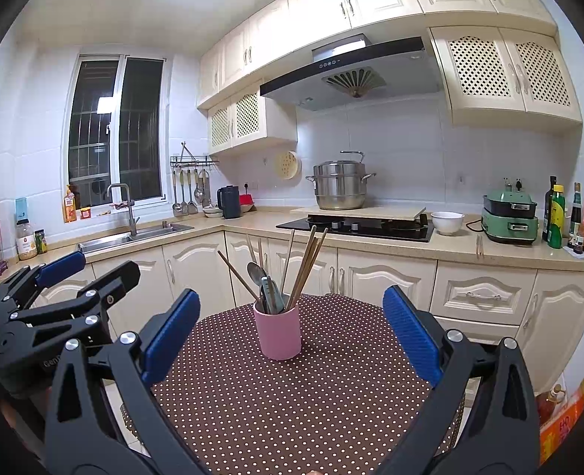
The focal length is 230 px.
Between the spot at pixel <417, 118> and the spot at pixel <395, 320>, the more distant from the lens is the spot at pixel <417, 118>.
Of the spot at pixel <343, 188> and the spot at pixel <406, 235>, the more remote from the camera is the spot at pixel <343, 188>.
The spot at pixel <444, 276> appears at a camera distance of 64.9 centimeters.
Comparing the spot at pixel <479, 180> with the spot at pixel <463, 296>, the object at greater depth is the spot at pixel <479, 180>.
